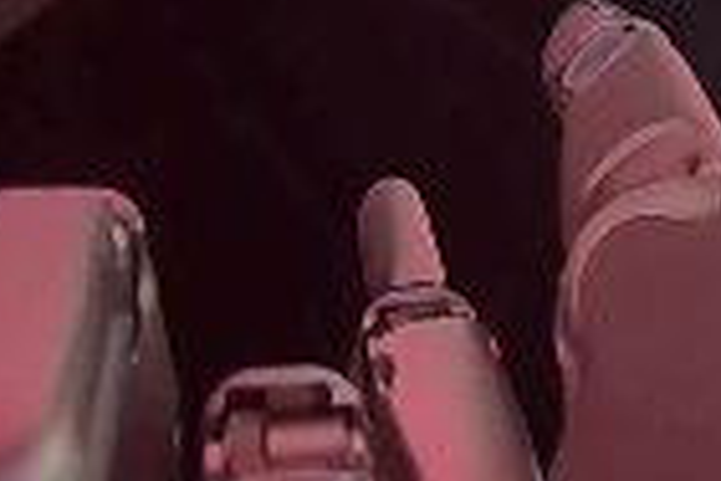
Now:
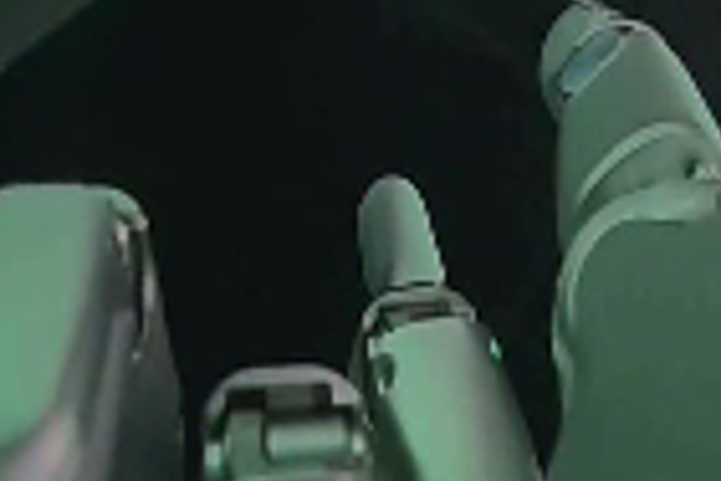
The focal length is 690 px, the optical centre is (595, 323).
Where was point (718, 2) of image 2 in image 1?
out of view
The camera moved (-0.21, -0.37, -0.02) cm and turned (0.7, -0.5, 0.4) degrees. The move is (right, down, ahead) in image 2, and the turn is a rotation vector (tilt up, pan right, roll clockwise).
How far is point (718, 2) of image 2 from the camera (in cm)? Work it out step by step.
Match in image 1: out of view, so can't triangulate
Depth ≈ 148.5 cm
